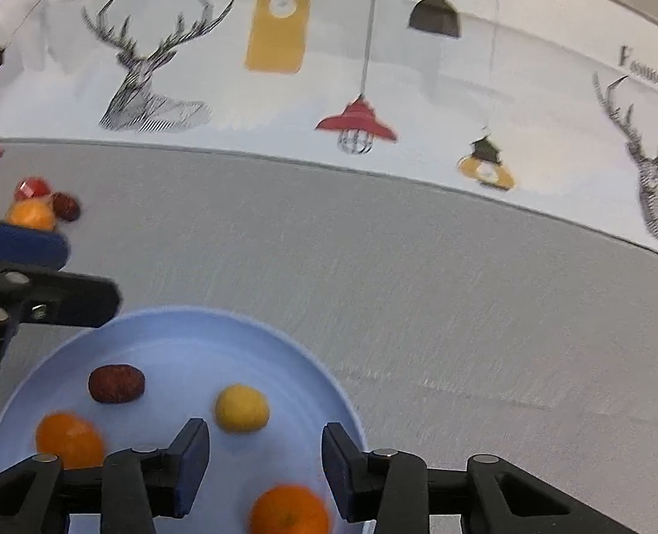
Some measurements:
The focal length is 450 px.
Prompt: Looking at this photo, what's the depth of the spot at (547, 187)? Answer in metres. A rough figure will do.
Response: 0.44 metres.

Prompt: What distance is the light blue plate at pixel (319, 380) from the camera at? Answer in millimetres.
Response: 237 millimetres.

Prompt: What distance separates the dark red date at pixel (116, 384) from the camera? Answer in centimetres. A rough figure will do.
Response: 22 centimetres.

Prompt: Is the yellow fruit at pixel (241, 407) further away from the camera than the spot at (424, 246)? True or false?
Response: False.

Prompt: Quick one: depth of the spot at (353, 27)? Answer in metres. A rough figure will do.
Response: 0.45 metres.

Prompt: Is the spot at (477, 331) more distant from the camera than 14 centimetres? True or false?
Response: True.

